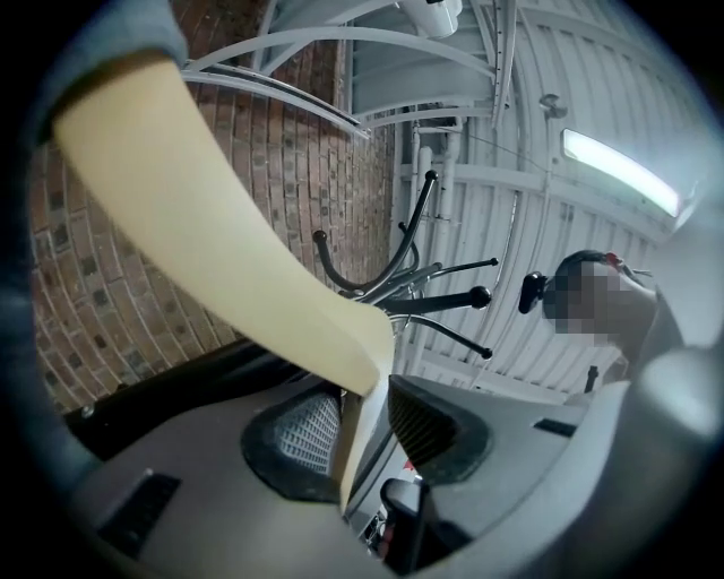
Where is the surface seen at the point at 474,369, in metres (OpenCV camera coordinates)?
(1.291, 0.909, 1.703)

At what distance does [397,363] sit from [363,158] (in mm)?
1980

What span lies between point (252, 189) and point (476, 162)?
1648mm

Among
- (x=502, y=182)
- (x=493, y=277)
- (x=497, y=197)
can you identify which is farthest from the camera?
(x=493, y=277)

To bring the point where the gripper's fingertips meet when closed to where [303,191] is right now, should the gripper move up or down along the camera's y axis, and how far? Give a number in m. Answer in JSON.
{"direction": "up", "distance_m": 0.457}

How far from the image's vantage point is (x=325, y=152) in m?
0.62

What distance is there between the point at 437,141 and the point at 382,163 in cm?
52.0

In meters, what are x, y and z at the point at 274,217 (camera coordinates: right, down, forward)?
(-0.321, -0.265, 0.538)

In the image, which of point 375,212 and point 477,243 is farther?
point 477,243

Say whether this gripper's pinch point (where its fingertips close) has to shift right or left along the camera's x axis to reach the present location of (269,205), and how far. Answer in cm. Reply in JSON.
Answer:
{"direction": "left", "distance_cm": 33.5}

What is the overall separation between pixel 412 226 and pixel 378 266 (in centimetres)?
109.0

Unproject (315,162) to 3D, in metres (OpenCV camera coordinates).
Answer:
(-0.207, -0.545, 0.600)

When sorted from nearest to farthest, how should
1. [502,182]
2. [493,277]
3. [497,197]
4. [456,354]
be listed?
[502,182] → [497,197] → [493,277] → [456,354]

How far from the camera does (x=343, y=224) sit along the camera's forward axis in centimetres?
86.1

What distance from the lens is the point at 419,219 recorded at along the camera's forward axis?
0.824ft

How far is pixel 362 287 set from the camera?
0.690 feet

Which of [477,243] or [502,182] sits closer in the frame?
[502,182]

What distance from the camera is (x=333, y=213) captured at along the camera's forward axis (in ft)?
2.56

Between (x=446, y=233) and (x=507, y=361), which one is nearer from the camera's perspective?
(x=446, y=233)

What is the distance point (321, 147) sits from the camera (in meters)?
0.60

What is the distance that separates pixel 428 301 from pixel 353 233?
87.7cm

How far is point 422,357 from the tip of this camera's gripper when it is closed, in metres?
2.06

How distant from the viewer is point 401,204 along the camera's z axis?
1.33 meters

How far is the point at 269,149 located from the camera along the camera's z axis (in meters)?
0.43

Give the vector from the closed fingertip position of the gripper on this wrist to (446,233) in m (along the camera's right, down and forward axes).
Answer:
(0.575, -0.472, 1.006)

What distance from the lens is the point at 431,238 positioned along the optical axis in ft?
4.10

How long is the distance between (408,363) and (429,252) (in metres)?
1.29
